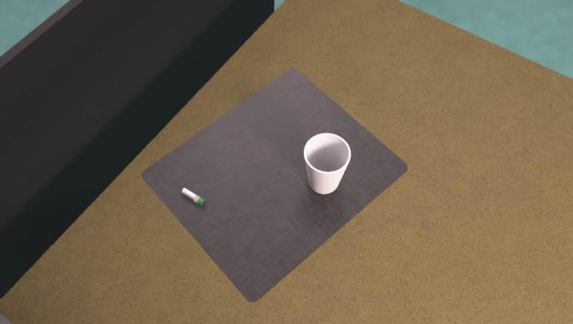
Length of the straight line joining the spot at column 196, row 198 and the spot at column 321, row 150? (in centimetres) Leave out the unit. 26.2
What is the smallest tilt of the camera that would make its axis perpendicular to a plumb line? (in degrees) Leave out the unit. 60
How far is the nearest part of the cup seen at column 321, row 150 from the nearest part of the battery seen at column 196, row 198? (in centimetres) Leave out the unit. 20.6
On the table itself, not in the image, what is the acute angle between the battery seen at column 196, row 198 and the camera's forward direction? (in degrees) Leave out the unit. 57
